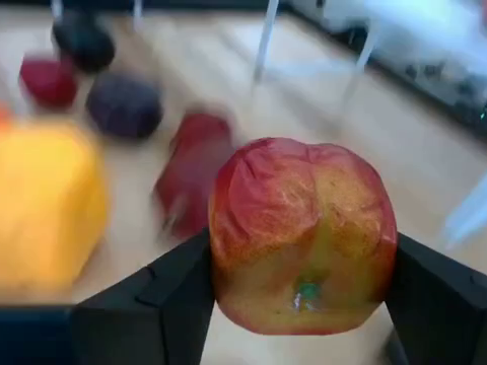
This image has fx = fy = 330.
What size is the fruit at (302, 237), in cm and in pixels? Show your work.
Physical size ≈ 5.3 cm
Opposite edges: (302, 143), (302, 334)
Apparent size = 334 − 143 = 191 px
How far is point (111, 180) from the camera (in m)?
0.264
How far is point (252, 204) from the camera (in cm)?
8.3
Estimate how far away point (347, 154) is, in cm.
9.5
